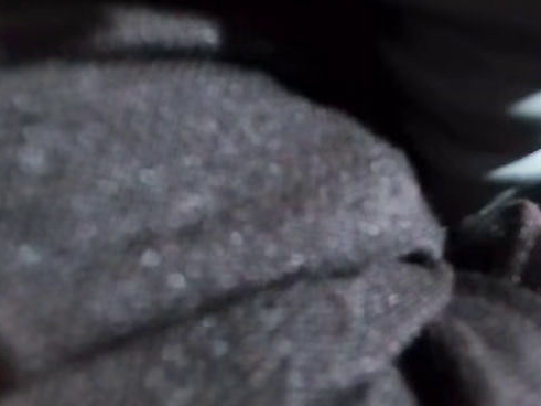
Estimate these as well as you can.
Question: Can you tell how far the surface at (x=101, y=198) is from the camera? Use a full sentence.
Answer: The z-distance from the camera to the surface at (x=101, y=198) is 0.07 m.

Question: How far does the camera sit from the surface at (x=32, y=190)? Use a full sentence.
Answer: Measured from the camera, the surface at (x=32, y=190) is 0.07 m away.

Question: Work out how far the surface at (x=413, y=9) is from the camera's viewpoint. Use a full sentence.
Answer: The range from the camera to the surface at (x=413, y=9) is 0.06 m.

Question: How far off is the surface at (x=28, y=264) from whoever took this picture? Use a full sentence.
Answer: In camera coordinates, the surface at (x=28, y=264) has a depth of 0.06 m.

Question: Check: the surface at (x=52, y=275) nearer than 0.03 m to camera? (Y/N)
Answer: N

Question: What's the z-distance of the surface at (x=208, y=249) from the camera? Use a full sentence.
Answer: The distance from the camera to the surface at (x=208, y=249) is 0.06 m.

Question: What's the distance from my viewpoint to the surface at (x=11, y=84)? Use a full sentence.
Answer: From the viewpoint of this photo, the surface at (x=11, y=84) is 0.08 m away.

